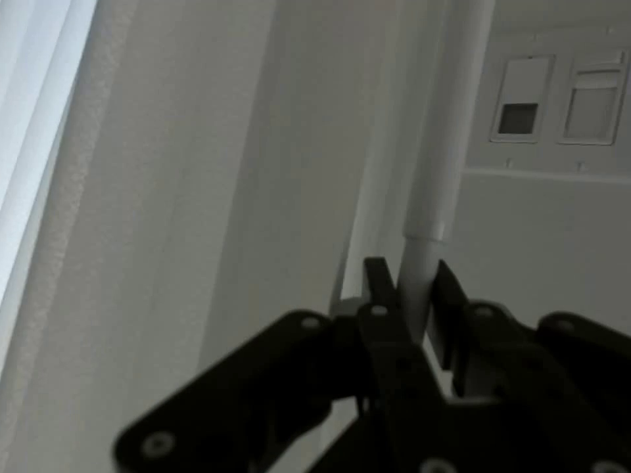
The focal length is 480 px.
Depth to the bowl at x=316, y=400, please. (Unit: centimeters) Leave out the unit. Not in this picture.
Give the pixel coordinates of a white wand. x=443, y=157
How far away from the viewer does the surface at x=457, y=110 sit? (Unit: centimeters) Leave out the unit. 14.7
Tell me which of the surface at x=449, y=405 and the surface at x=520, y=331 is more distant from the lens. surface at x=520, y=331
